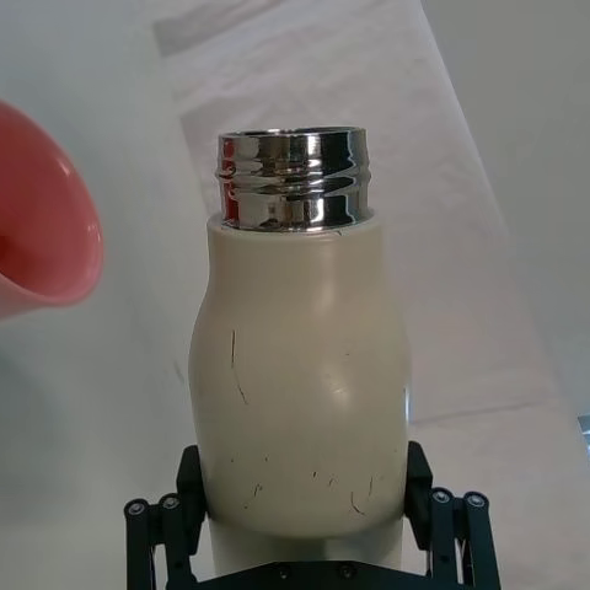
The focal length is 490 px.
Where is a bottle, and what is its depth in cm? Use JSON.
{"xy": [300, 347], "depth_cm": 11.9}
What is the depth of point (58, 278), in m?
0.170
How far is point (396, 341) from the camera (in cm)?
13.2
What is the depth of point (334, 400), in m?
0.122
